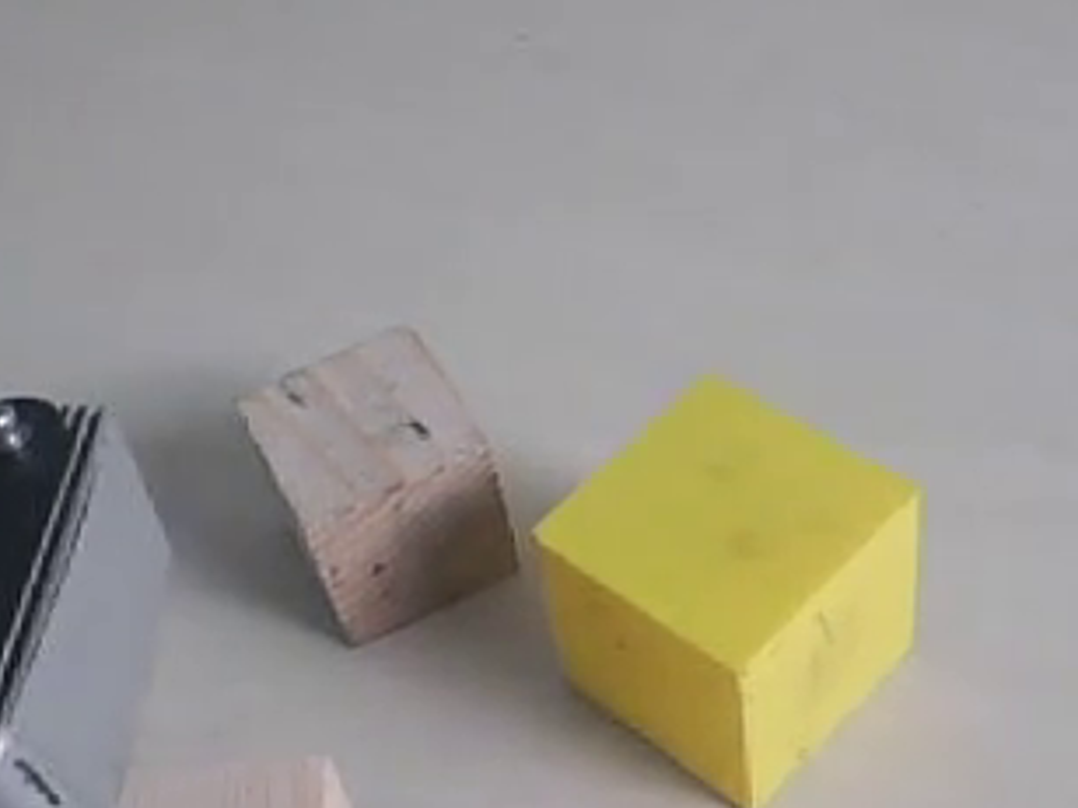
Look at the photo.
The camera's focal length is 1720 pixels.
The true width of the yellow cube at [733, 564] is 81 millimetres.
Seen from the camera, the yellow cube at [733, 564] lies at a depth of 361 millimetres.
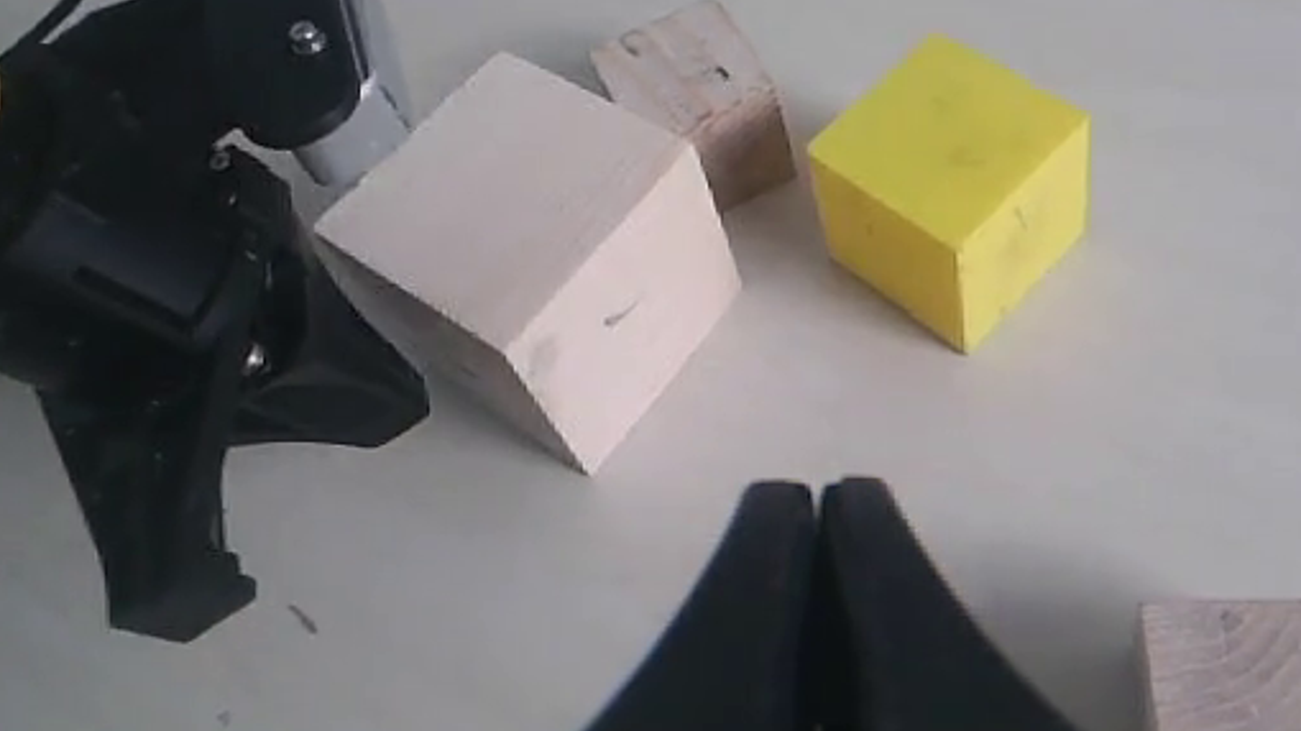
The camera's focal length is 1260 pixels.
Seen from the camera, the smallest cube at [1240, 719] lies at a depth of 284 millimetres.
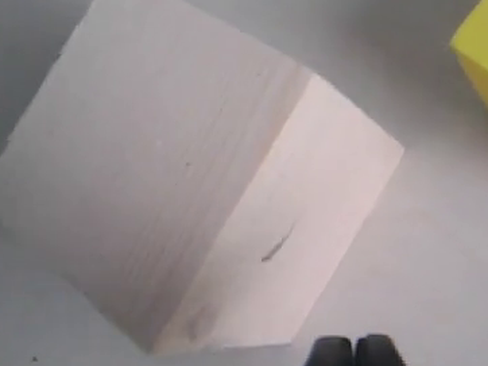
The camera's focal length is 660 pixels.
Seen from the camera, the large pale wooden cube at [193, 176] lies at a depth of 171 millimetres.
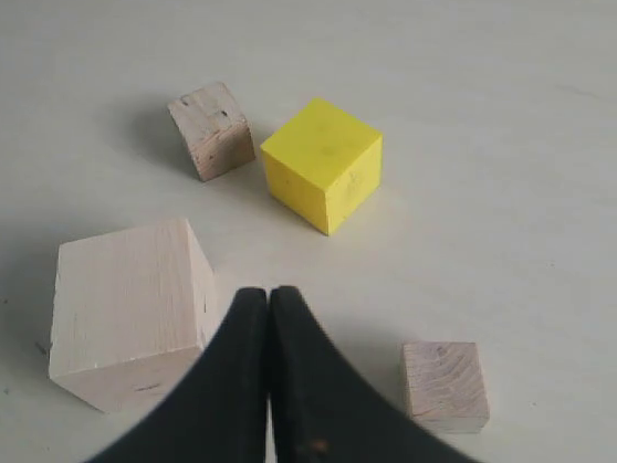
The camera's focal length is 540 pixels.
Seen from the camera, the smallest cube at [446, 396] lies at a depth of 284 millimetres.
